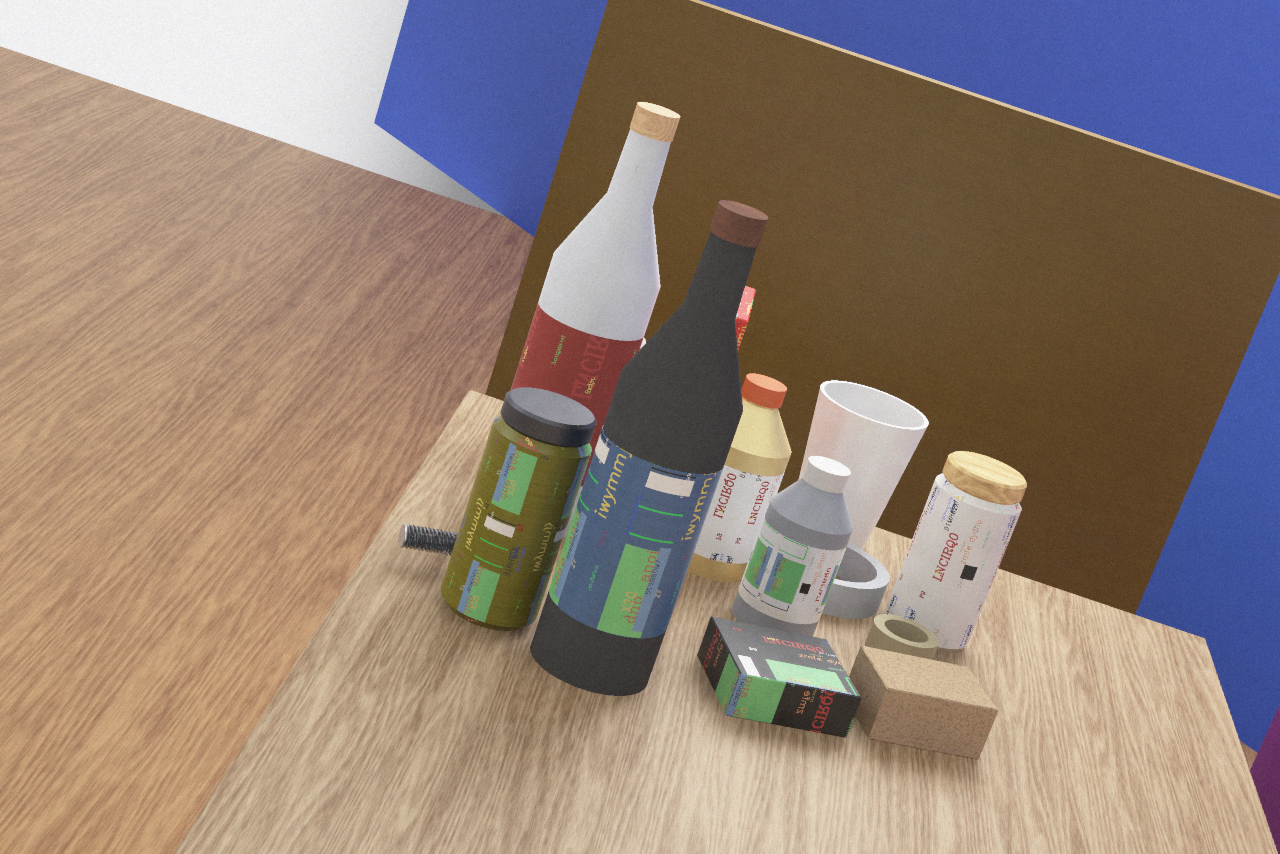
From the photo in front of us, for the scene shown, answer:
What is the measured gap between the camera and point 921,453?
2.105 meters

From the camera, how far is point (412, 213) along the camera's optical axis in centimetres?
592.5

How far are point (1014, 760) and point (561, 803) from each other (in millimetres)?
373

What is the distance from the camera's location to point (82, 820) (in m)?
2.821

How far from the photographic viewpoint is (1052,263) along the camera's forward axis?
6.693ft

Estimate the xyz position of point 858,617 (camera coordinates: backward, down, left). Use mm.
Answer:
(-1621, 135, -155)

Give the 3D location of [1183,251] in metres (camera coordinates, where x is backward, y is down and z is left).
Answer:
(-2.025, -0.155, -0.481)

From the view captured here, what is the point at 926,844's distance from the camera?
132.6 cm

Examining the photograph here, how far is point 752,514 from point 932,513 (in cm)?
12.5

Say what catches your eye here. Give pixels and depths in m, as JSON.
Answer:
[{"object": "jar", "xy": [518, 509], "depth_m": 1.381}]

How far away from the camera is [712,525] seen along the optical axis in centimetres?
159.0

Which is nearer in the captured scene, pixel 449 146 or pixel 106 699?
pixel 106 699

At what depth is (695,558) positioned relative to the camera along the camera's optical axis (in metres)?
1.599

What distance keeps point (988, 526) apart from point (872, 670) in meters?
0.176

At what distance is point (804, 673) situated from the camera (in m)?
1.424

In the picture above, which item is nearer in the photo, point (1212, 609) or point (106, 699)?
point (106, 699)

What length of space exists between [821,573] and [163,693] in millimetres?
1849
